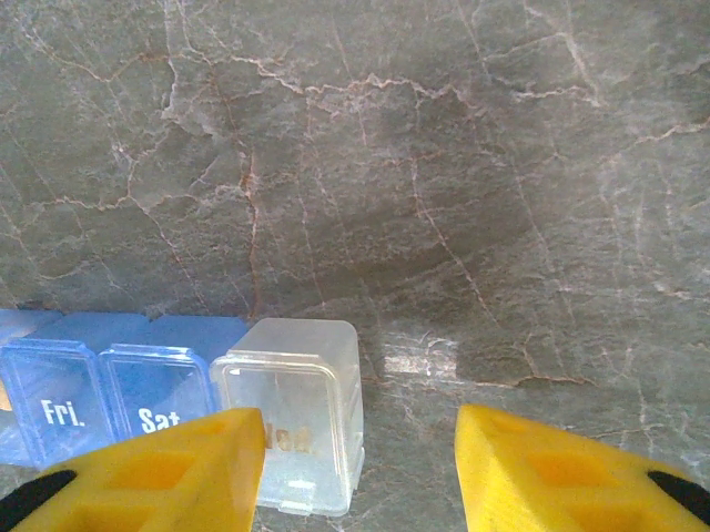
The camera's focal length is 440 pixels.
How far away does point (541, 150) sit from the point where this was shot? 3 in
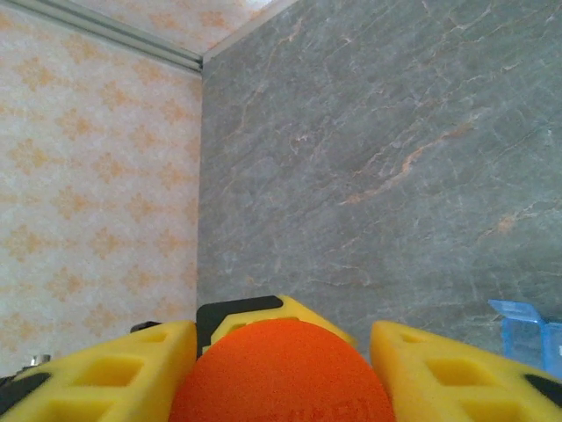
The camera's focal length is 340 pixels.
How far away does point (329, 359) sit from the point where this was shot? 3 in
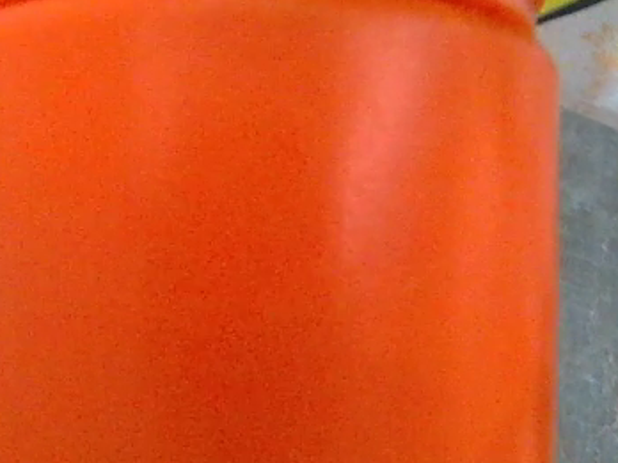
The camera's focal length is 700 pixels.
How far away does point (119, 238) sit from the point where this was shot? 2 in
